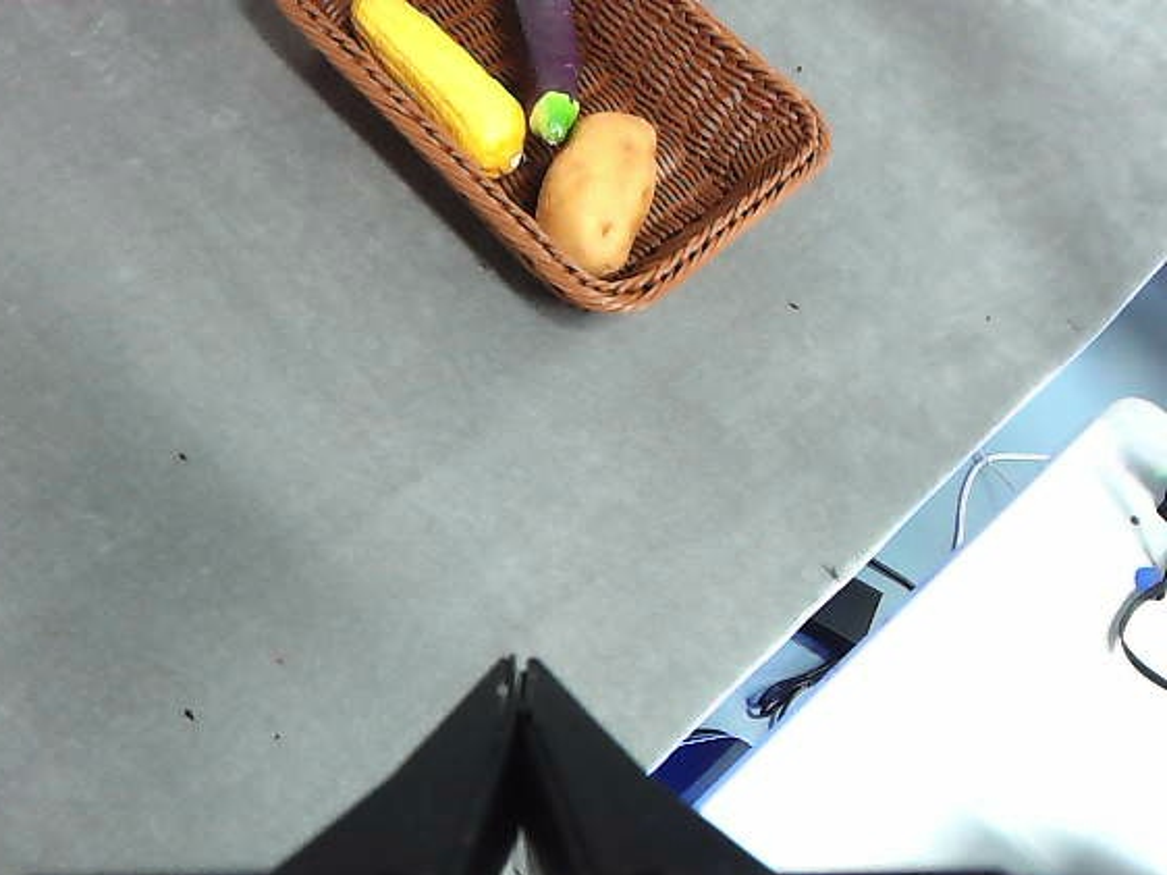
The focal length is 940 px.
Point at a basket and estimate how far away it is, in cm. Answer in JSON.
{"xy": [744, 136], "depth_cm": 52.6}
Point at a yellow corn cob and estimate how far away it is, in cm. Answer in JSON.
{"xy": [449, 84], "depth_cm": 48.8}
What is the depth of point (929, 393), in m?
0.543
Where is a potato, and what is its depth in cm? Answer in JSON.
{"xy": [596, 192], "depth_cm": 48.6}
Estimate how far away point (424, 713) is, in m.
0.428
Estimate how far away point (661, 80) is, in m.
0.545
